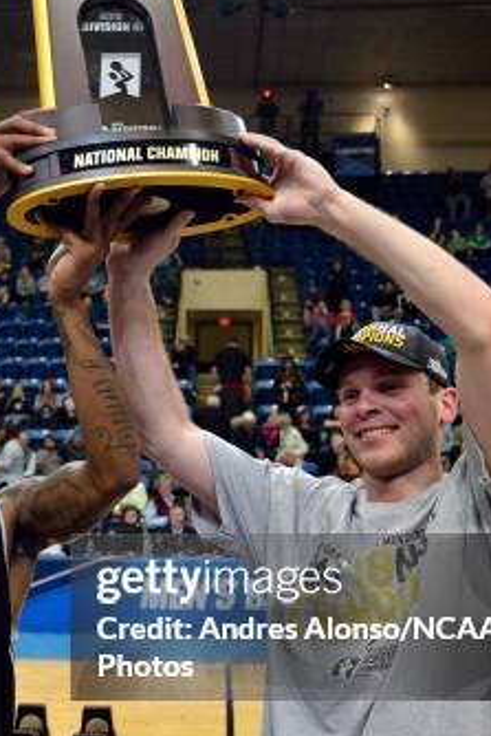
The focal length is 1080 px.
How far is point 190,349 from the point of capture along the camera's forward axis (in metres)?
14.5

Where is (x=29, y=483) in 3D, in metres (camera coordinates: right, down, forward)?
(-0.44, 0.24, 2.18)

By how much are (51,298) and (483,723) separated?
114cm

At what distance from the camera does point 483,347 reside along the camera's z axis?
1642mm

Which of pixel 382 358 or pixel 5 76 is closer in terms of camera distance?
pixel 382 358

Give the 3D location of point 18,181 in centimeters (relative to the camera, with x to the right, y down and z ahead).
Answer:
(-42, -35, 201)

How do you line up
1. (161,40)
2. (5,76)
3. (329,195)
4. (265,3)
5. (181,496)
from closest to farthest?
(329,195)
(161,40)
(181,496)
(265,3)
(5,76)

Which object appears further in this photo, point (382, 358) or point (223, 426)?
point (223, 426)

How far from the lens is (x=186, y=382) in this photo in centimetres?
1367

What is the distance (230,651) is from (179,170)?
3.06 meters

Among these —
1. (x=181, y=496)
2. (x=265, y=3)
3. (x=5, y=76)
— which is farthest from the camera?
(x=5, y=76)

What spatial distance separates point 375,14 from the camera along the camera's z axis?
713 inches

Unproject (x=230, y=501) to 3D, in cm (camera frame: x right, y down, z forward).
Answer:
(-3, 25, 202)

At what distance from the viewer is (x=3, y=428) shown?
1179 cm

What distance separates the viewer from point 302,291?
1808 centimetres

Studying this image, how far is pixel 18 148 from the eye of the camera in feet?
6.49

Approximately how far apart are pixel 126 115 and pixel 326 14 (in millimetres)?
16799

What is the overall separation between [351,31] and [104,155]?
17800 mm

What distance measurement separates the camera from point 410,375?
1.90 metres

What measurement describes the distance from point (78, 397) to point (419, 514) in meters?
0.70

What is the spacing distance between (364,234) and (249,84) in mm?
19789

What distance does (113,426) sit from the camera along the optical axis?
2106 millimetres

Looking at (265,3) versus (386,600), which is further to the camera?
(265,3)
